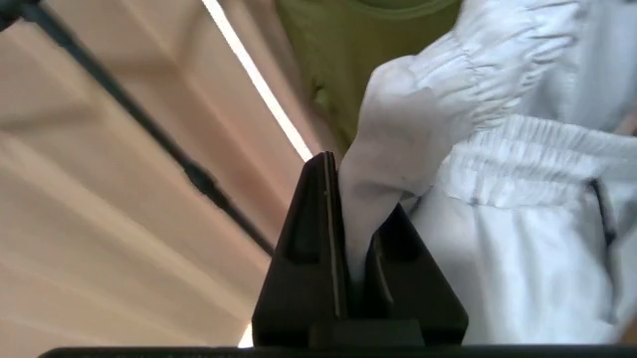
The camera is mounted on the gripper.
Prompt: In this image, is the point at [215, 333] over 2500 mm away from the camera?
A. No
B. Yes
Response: A

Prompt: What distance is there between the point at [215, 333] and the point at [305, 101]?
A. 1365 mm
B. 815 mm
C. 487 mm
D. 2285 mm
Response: B

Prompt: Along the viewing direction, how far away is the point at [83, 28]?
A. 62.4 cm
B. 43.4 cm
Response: B

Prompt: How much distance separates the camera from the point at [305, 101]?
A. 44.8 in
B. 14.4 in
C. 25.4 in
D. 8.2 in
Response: C

